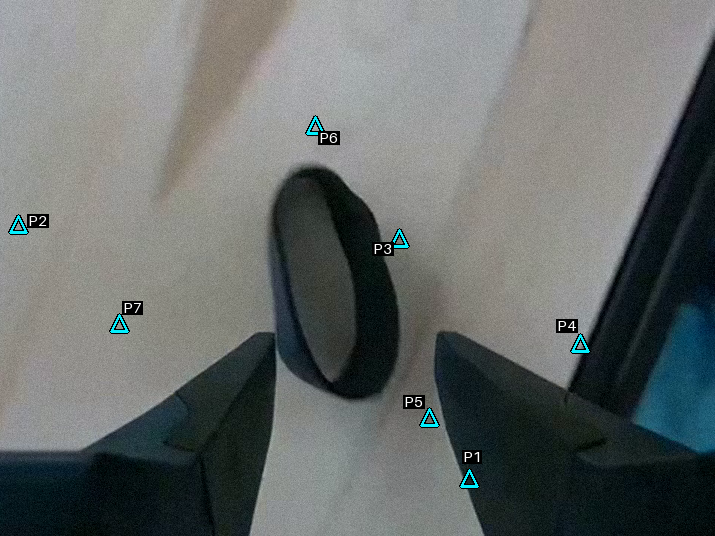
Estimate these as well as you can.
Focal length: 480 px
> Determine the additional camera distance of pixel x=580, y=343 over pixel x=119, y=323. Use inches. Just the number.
1.0
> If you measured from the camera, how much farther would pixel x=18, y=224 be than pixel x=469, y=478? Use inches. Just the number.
0.8
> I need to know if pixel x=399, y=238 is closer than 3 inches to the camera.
No.
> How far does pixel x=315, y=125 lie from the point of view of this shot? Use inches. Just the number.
4.9
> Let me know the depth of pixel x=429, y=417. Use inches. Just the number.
5.4
